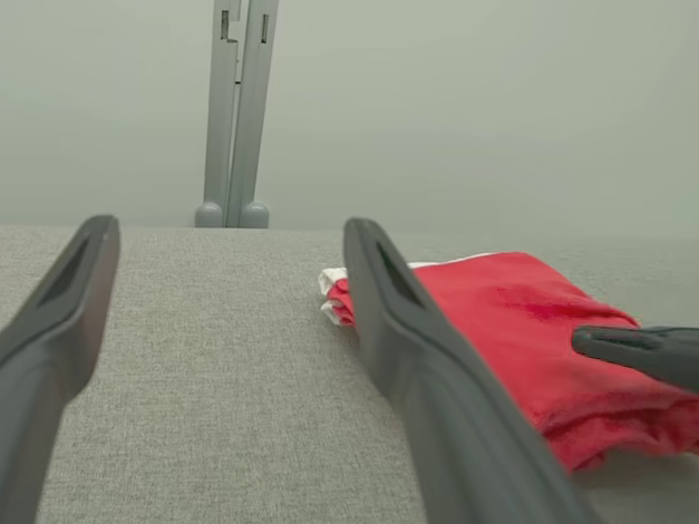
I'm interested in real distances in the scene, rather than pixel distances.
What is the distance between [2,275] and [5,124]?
38.9cm

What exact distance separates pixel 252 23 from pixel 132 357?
0.50m

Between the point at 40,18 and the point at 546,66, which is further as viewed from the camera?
the point at 546,66

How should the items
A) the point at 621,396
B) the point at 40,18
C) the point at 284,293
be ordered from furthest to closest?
1. the point at 40,18
2. the point at 284,293
3. the point at 621,396

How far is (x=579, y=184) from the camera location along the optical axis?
3.078ft

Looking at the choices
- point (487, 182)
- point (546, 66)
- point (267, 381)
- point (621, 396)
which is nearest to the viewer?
point (621, 396)

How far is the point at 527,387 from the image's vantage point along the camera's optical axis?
0.881ft

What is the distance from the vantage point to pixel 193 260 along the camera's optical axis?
15.37 inches

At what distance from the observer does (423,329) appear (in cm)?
8.8

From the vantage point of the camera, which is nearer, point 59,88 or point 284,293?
point 284,293

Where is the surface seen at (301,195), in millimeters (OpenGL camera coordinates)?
(-69, 97, -800)

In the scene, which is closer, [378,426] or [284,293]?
[378,426]

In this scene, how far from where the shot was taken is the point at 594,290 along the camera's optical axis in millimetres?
461

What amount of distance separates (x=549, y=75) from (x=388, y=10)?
0.26 m

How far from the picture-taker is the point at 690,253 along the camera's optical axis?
0.56 m

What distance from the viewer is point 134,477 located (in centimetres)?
23.2

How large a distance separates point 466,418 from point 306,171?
72.1cm

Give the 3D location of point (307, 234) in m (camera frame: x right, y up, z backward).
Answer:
(-0.036, 0.024, -0.473)

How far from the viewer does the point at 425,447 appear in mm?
83

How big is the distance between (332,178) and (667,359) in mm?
599

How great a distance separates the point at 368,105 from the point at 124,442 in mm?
605

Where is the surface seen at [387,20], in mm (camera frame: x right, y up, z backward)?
(50, 308, -698)

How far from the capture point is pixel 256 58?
669mm
